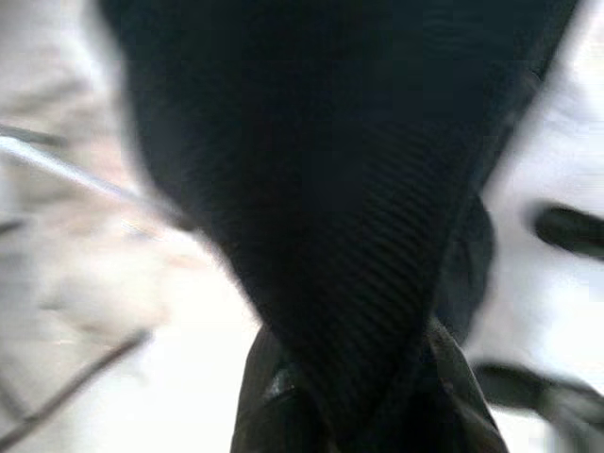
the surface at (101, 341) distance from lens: 87.1 centimeters
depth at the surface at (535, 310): 61.6 centimeters
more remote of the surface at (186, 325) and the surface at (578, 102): the surface at (186, 325)
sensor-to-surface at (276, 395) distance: 6.1 centimeters
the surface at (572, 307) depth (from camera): 59.8 centimeters
